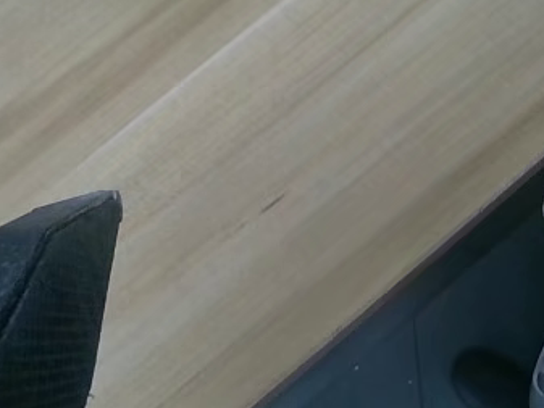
closest to lens, point x=34, y=4 or point x=326, y=226	point x=326, y=226
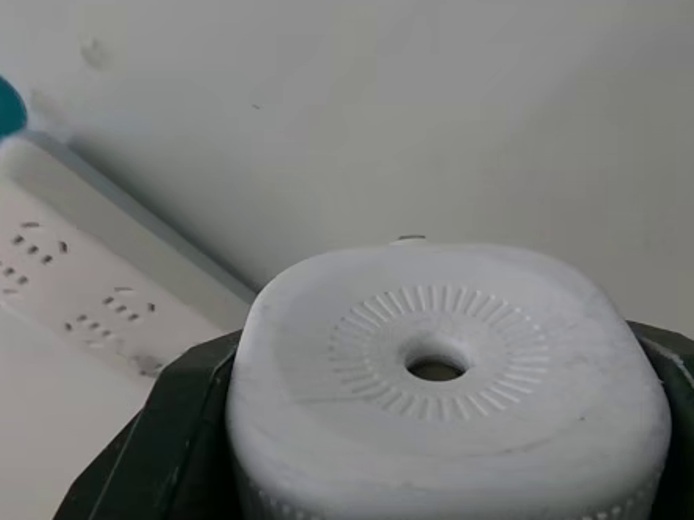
closest to lens, point x=472, y=14 or point x=586, y=514	point x=586, y=514
